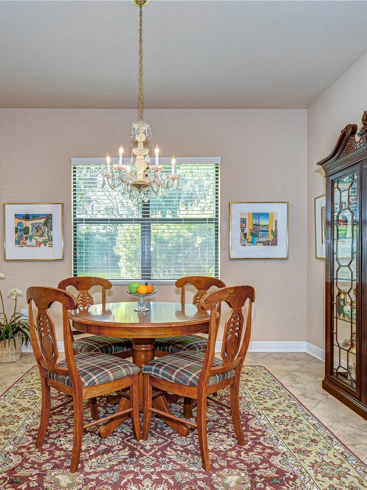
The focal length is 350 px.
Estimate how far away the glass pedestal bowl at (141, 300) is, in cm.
269.7
